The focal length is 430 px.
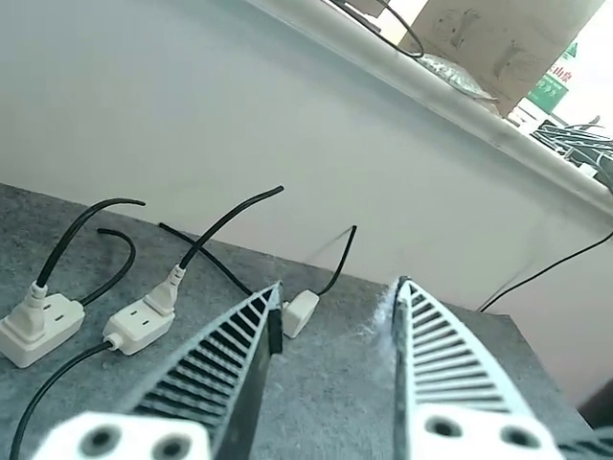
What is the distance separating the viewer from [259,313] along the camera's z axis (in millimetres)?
113

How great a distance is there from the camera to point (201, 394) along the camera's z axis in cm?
8.9

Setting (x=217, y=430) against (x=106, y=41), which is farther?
(x=106, y=41)

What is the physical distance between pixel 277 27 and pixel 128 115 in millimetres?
157

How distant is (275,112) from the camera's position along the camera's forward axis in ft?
1.437

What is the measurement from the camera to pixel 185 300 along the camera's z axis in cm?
33.2

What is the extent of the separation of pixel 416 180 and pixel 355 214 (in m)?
0.085

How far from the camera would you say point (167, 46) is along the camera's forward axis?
36.9 cm

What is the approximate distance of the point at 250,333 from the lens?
106mm

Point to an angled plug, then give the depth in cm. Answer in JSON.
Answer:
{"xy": [299, 310], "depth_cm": 37.2}

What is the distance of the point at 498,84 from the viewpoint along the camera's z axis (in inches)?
19.41

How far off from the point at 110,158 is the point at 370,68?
269mm

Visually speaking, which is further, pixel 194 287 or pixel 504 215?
pixel 504 215

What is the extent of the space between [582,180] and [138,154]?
1.912 ft

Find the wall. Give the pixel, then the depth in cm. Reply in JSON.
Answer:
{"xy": [192, 115], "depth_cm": 41.7}

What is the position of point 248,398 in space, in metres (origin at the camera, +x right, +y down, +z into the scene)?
(-0.013, 0.038, 0.098)

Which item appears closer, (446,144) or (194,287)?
(194,287)

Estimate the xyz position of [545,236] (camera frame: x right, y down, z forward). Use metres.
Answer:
(0.371, 0.010, 0.673)

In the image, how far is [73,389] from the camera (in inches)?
9.70
